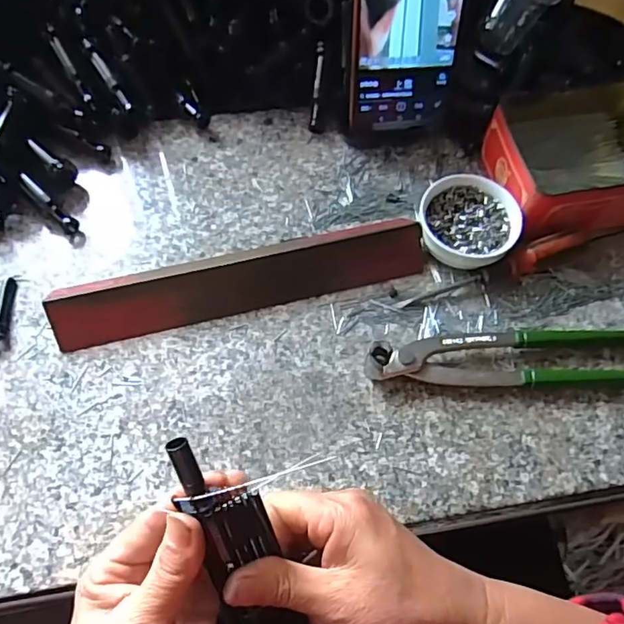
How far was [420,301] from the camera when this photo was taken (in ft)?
1.288

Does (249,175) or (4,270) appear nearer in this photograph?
(4,270)

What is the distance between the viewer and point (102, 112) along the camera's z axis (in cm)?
44.3

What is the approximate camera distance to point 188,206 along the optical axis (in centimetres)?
42.9

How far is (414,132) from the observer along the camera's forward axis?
0.474 m

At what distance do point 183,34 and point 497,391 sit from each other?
1.223 feet

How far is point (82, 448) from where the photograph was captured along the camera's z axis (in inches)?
12.95

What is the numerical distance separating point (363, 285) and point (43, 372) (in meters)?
0.229

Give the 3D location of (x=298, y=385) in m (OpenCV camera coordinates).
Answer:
(-0.009, 0.052, 0.357)

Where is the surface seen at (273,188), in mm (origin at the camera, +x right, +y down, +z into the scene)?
(-31, -93, 443)

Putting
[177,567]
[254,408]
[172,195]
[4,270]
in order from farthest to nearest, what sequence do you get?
[172,195], [4,270], [254,408], [177,567]

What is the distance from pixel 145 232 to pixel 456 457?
277 millimetres

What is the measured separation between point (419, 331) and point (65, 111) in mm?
318

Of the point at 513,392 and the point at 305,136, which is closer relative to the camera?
the point at 513,392

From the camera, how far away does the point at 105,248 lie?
0.409 m

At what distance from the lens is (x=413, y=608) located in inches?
8.86

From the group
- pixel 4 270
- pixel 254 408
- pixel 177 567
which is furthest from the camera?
pixel 4 270

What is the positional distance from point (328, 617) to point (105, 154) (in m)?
0.382

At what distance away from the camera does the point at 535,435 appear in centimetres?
34.6

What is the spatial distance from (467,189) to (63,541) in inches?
14.46

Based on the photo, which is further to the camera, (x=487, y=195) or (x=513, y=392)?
(x=487, y=195)

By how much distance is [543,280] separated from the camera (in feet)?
1.333

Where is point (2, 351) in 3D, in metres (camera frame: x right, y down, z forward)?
(-0.209, 0.029, 0.360)
